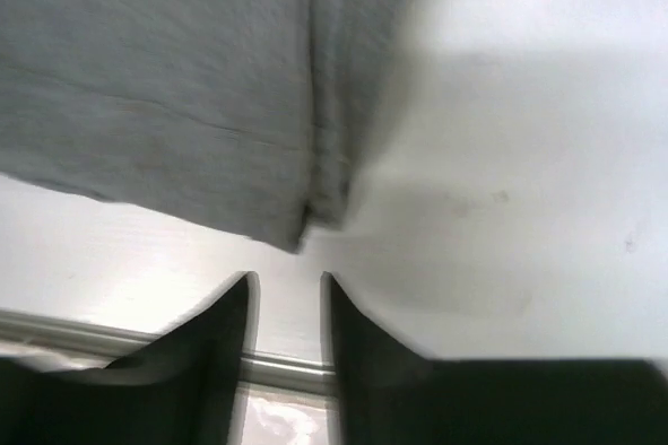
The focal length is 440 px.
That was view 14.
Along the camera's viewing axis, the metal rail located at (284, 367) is 9.8 in out.
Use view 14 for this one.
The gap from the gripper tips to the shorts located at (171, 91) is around 3.6 in.
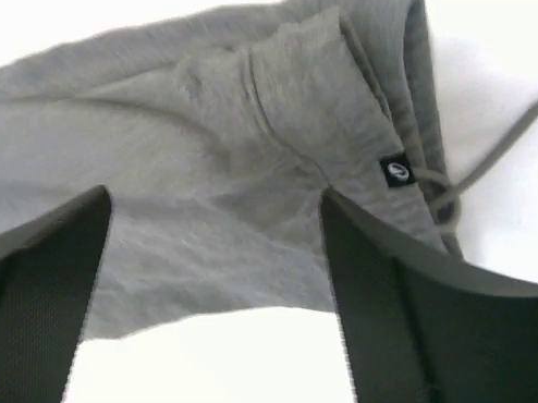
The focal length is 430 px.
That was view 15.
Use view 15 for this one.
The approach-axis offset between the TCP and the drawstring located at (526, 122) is 2.9 in.
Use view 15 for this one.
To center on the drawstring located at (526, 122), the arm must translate right.
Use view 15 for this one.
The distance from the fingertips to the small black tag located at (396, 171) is 4.2 in.
